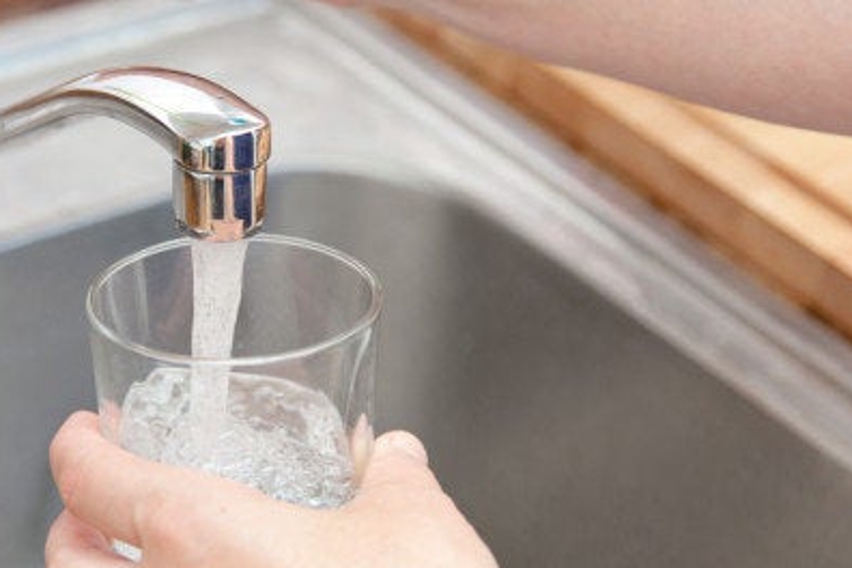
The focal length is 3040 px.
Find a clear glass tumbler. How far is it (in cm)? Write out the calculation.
Pixel: (250, 379)
Edges: (89, 302), (368, 412)
Size in pixels = √((368 − 89)² + (412 − 302)²) = 300 px
Actual size ≈ 8.5 cm
Distance = focal length × actual size / size in pixels = 3040 × 8.5 / 300 = 86.1 cm
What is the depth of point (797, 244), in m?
1.070
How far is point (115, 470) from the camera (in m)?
0.820
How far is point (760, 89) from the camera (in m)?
1.011
